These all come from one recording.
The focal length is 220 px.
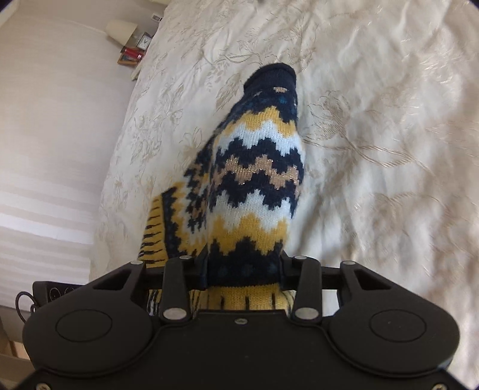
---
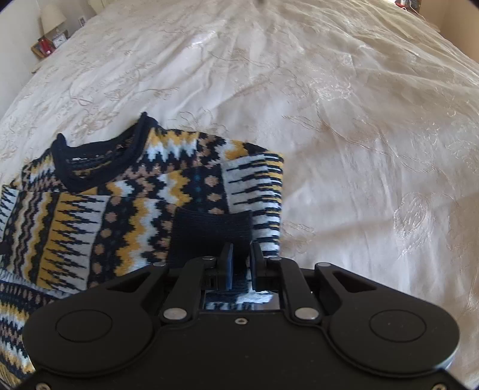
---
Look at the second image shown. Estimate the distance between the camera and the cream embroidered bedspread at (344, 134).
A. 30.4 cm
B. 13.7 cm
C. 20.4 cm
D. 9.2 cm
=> C
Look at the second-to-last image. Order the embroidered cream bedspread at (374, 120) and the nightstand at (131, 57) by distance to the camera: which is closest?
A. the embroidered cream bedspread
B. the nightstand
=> A
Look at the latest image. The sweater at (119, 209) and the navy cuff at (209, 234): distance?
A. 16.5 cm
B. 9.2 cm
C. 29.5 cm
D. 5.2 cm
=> B
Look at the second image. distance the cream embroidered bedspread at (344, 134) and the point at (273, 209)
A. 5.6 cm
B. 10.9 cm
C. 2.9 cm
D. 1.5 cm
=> B
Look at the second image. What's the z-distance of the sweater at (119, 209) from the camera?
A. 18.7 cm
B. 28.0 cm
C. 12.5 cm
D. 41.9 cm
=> A
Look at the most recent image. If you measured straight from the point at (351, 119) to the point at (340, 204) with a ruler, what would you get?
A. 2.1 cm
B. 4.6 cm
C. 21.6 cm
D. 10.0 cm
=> D
